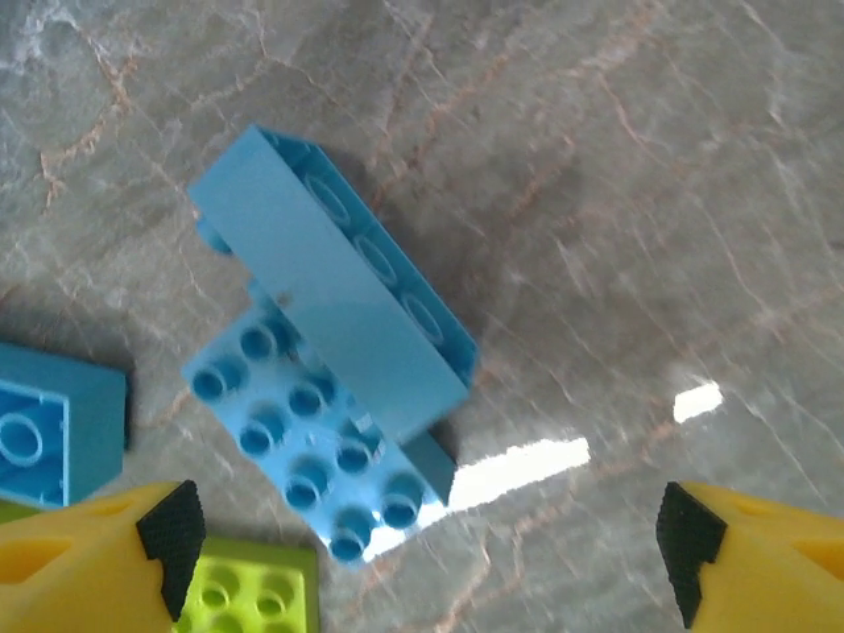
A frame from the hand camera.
> Is the offset between the light blue lego at (361,488) and the gripper's pointing line larger than 0.44 inches? (Y/N)
Y.
> The light blue plastic brick at (62,405) left of gripper? (Y/N)
Y.
